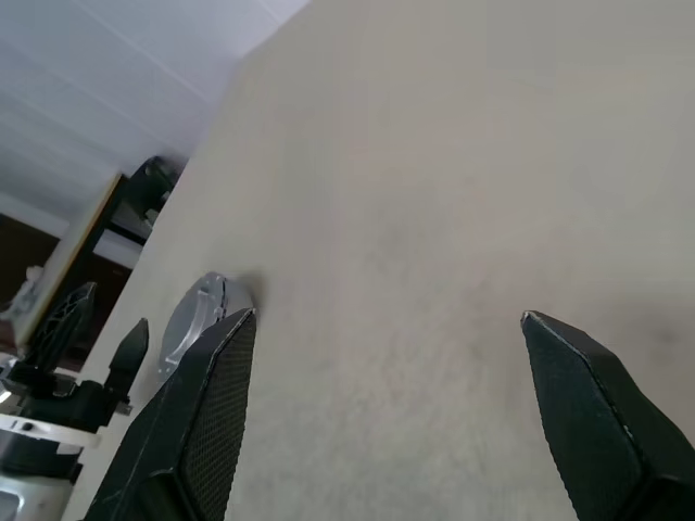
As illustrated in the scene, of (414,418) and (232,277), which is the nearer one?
(414,418)

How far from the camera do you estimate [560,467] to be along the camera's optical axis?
3.24 inches

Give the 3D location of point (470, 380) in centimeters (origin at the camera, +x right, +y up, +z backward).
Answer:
(5.0, -4.7, -16.6)

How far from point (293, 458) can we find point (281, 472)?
1.0 cm

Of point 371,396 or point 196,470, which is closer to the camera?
point 196,470

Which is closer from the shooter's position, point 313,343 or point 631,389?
point 631,389

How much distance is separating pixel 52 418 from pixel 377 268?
0.269 metres

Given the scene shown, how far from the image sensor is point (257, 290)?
0.334 meters

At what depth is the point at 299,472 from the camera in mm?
211

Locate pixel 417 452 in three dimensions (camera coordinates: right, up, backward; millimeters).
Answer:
(30, -76, -169)

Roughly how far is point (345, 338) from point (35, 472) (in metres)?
0.267

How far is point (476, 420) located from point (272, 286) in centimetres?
19.7

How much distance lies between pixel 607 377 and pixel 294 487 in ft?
0.582

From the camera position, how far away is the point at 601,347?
0.082 m

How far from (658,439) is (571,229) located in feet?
0.383

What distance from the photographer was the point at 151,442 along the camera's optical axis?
0.210 ft

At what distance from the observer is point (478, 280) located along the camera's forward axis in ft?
0.612

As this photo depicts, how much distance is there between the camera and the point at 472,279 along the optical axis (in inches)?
7.44

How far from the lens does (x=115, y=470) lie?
6.1 centimetres

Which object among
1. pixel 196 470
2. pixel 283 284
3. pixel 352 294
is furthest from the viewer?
pixel 283 284

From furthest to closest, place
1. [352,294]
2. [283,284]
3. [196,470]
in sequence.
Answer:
[283,284], [352,294], [196,470]

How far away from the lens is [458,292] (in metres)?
0.191

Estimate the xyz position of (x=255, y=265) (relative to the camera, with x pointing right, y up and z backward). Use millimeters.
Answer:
(-72, -5, -359)
